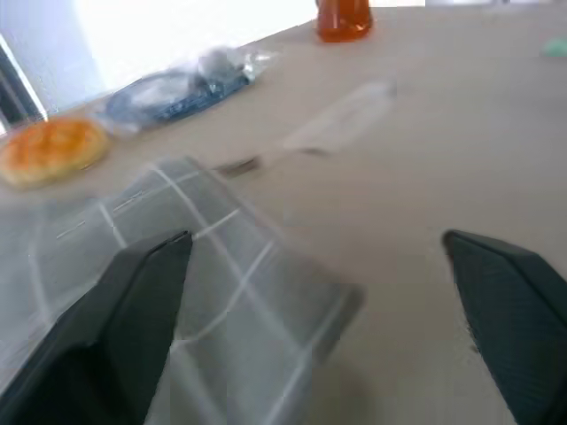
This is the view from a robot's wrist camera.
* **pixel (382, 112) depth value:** 31.4cm
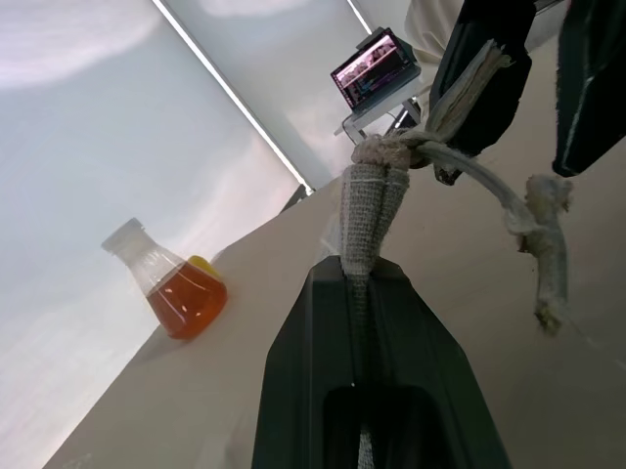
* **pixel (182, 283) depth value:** 50.3cm
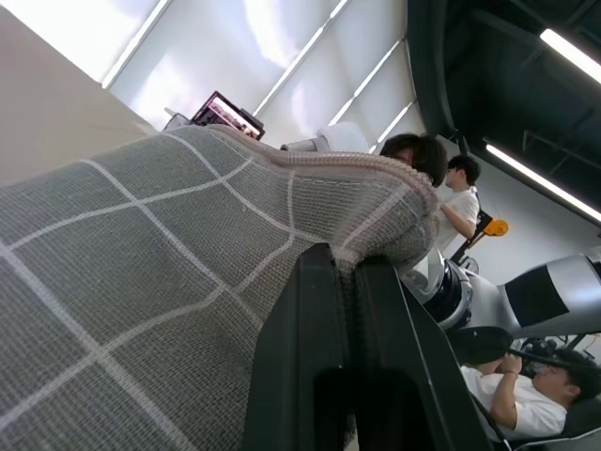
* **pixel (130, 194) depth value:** 11.8cm
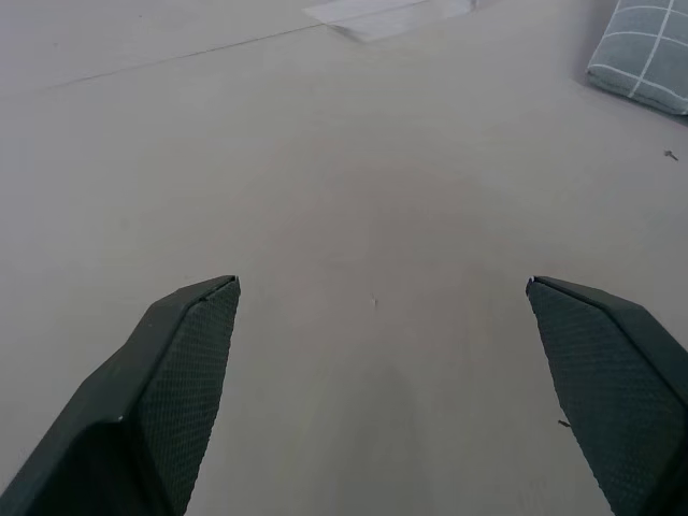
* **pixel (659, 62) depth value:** 26.5cm
